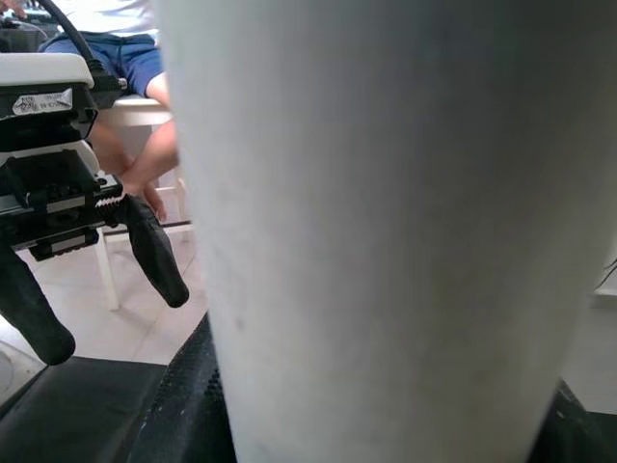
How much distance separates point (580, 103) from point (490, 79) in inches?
0.41

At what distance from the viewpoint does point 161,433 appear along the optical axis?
0.199 ft

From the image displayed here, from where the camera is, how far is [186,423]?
2.44 inches

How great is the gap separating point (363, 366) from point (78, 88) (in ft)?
0.619

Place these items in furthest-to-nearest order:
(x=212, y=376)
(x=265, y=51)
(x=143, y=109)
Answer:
(x=143, y=109), (x=212, y=376), (x=265, y=51)

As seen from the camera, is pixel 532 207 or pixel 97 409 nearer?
pixel 532 207

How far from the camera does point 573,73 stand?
39mm

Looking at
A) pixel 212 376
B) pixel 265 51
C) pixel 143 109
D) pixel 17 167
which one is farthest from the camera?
pixel 143 109

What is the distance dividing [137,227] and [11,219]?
65 mm

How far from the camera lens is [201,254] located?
58 millimetres

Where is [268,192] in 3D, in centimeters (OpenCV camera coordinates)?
(-0.5, -0.5, 4.7)

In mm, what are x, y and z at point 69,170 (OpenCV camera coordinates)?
(-124, -31, 197)

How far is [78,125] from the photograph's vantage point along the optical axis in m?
0.192

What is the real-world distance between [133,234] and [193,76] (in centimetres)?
21.5

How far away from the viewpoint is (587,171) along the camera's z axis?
0.044 m

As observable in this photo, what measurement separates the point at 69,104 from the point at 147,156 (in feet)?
2.681

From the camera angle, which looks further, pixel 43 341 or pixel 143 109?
pixel 143 109

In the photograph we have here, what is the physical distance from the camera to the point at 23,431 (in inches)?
7.49

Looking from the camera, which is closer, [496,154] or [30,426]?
[496,154]

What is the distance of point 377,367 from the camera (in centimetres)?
5.3

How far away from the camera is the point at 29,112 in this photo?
166mm

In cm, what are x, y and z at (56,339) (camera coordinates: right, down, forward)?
(-13.1, 5.5, 19.8)

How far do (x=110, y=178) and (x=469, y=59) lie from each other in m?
0.222
